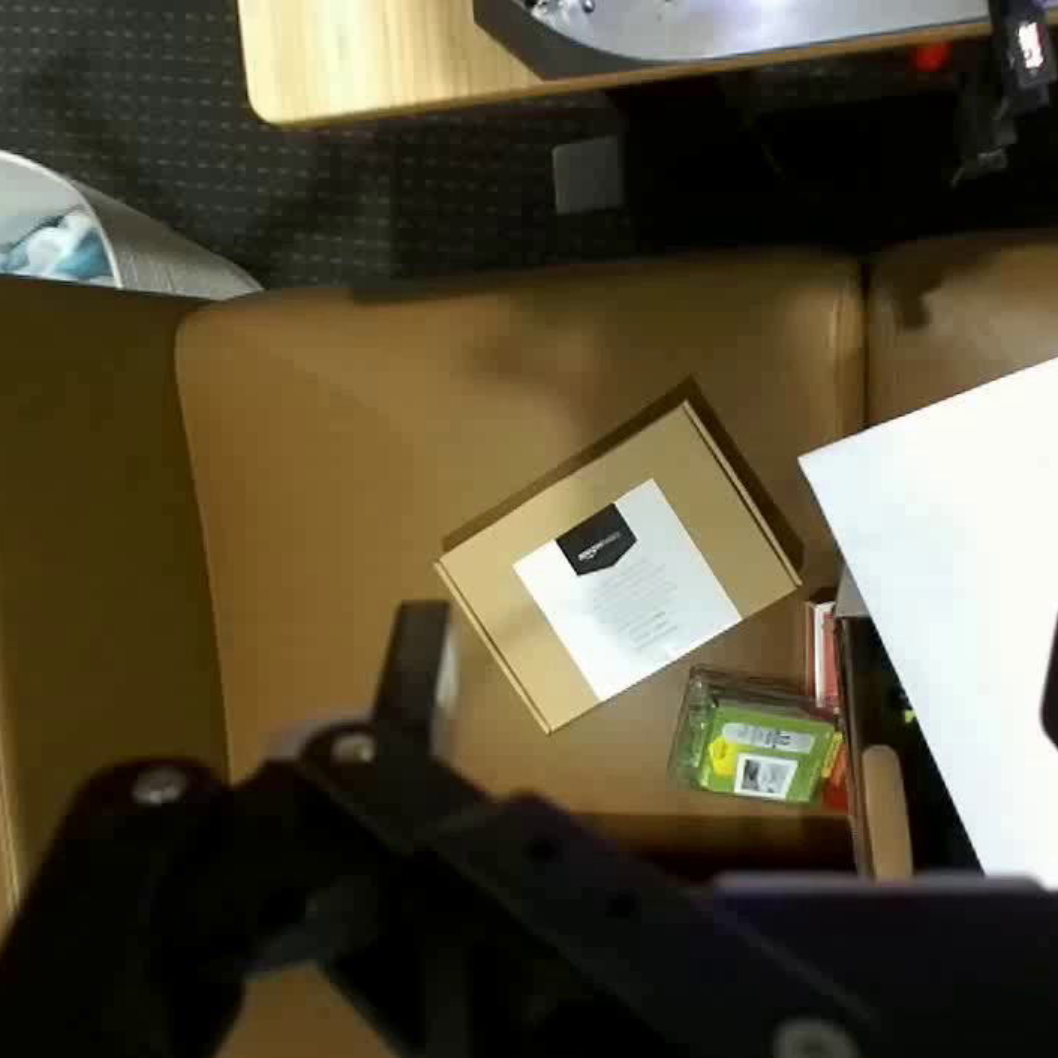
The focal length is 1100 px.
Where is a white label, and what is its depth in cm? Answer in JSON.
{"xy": [636, 612], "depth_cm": 84.2}
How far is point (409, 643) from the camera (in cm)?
14.4
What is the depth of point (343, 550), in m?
0.940
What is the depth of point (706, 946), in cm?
8.0
